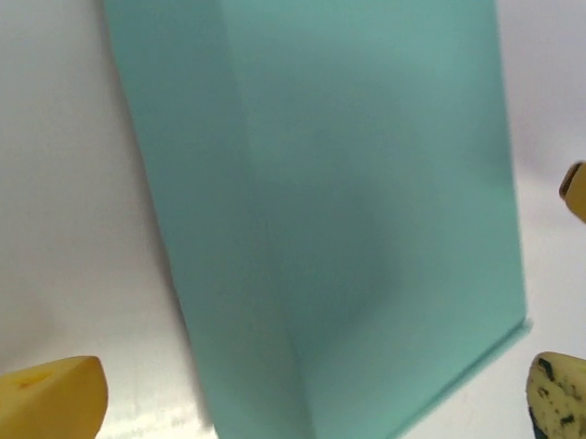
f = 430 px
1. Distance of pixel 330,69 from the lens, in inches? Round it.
4 in
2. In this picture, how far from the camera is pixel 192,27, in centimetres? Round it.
9 cm
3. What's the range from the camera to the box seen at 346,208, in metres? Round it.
0.10 m
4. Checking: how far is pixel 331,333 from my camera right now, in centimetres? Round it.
10 cm
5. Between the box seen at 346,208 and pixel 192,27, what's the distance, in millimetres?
50 mm
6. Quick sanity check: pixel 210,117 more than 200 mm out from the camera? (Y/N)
N
